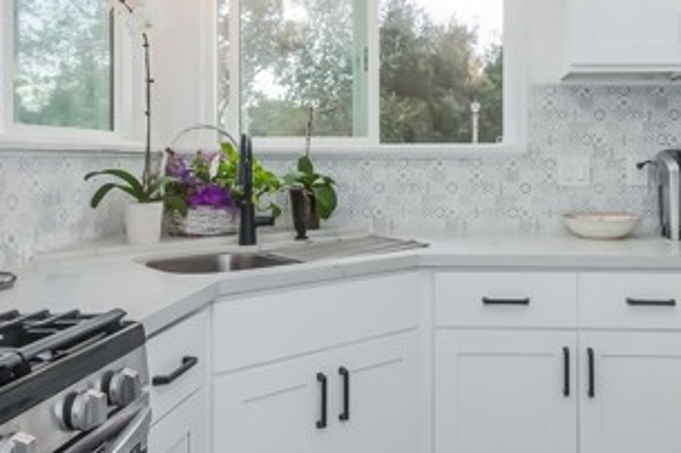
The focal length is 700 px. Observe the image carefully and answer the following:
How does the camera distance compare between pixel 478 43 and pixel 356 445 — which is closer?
pixel 356 445

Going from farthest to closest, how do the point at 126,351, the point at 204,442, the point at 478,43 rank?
the point at 478,43 > the point at 204,442 > the point at 126,351

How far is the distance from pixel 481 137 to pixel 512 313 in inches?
35.0

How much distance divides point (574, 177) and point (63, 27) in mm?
1887

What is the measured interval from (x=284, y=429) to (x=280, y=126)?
1367 millimetres

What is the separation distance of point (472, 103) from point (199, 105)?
1.10 meters

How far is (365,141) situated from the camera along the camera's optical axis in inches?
113

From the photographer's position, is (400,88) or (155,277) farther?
(400,88)

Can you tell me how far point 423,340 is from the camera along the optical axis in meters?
2.22

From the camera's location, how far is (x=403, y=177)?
2.78m

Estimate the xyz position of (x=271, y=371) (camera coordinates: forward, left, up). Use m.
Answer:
(1.91, 0.17, -0.38)

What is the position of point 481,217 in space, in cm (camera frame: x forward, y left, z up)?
(273, -57, 4)

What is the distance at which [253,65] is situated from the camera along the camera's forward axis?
2.93 metres

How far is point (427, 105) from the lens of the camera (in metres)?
2.82

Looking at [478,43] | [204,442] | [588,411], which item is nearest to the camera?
[204,442]

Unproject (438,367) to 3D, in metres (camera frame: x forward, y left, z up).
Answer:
(2.22, -0.32, -0.44)

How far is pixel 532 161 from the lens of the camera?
267 cm

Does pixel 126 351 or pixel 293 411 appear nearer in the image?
pixel 126 351

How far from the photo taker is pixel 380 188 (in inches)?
110

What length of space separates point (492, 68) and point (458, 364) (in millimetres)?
1243

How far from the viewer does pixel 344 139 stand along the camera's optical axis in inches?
113

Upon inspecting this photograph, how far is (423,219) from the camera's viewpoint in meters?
2.77

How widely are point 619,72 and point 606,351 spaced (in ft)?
3.18
